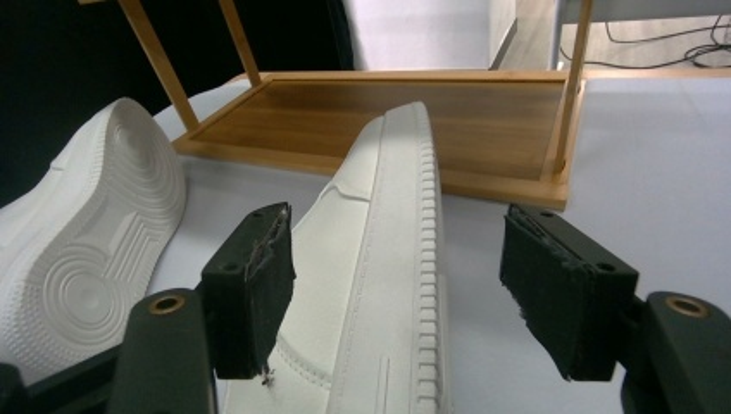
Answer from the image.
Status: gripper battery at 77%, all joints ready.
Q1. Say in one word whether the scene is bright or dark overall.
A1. Bright

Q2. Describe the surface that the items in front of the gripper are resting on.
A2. They are resting on a flat, pale white surface.

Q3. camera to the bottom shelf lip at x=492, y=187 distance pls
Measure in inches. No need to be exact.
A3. Around 12 inches.

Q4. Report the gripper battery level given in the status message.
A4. The gripper battery is at 77%.

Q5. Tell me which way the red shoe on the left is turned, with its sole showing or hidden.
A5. The shoe is white, not red; its sole is showing.

